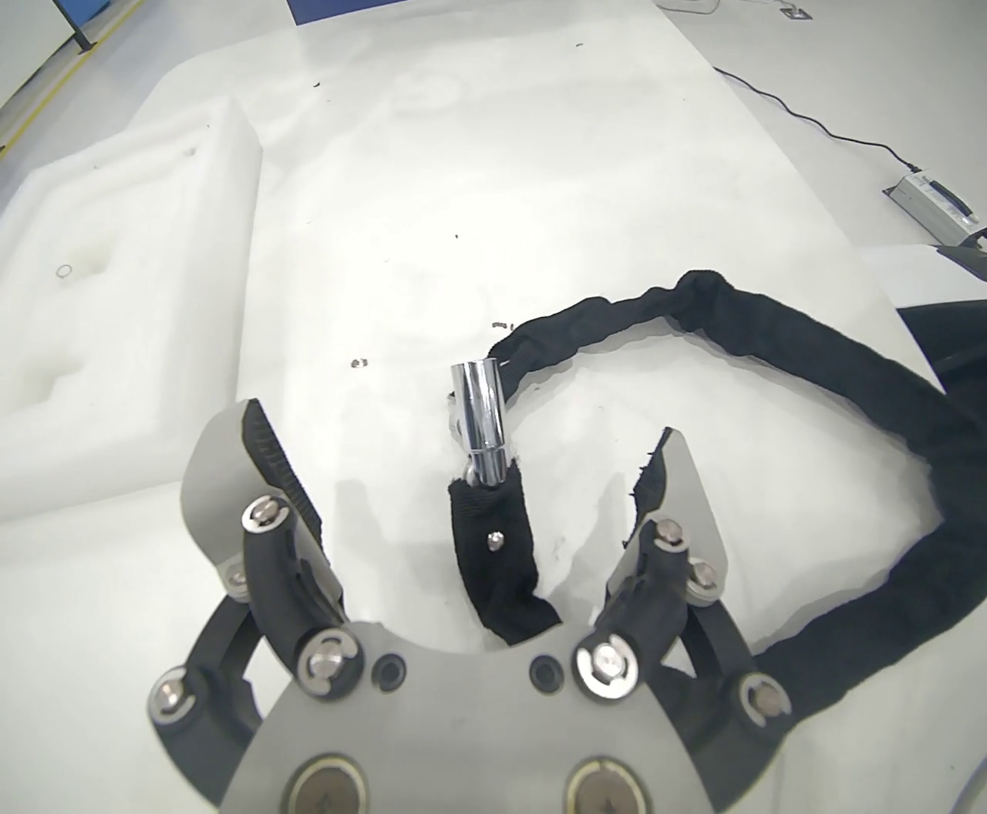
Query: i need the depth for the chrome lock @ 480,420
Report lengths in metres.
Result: Around 0.134m
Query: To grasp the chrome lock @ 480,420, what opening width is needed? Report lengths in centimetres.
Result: Around 1.8cm
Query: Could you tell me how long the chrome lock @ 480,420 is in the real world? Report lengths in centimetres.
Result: Around 4.7cm
